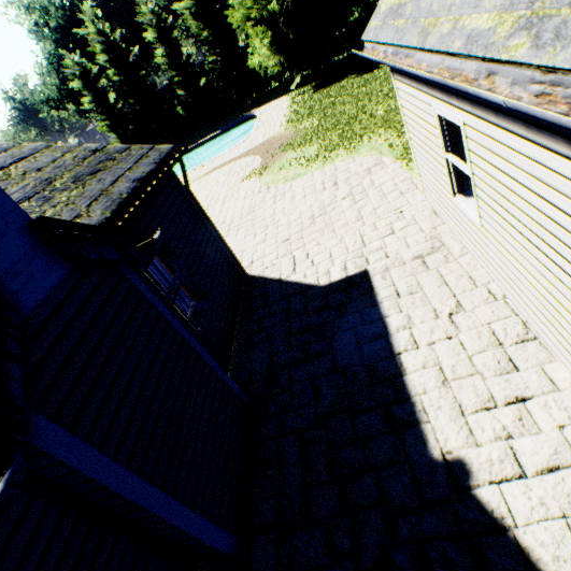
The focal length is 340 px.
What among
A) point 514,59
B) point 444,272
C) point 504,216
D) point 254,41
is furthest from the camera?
point 254,41

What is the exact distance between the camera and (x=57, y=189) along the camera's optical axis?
487cm

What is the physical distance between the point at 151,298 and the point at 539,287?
14.8ft

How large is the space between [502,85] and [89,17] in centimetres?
4404

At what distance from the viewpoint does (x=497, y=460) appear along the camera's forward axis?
3.65m

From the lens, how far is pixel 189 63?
35517mm

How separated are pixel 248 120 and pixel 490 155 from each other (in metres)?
30.2

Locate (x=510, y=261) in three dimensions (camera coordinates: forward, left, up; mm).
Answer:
(4341, -2846, 304)

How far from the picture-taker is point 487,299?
16.9ft

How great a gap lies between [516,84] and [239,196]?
12.8 metres

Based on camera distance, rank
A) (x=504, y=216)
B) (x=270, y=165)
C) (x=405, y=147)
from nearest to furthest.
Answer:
(x=504, y=216)
(x=405, y=147)
(x=270, y=165)

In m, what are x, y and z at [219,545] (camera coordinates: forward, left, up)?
(3.91, 0.73, -2.90)

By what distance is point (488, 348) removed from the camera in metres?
4.57

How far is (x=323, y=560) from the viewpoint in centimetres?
371

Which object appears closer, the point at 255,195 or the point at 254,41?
the point at 255,195

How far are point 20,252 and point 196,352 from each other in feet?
7.95

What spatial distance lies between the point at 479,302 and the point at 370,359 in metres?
1.84

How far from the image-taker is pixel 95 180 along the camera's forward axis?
17.6ft

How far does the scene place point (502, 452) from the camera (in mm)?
3679

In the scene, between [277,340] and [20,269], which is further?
[277,340]

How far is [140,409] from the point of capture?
3.52 metres

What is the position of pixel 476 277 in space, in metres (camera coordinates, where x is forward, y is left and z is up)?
(5.52, -3.08, 0.13)
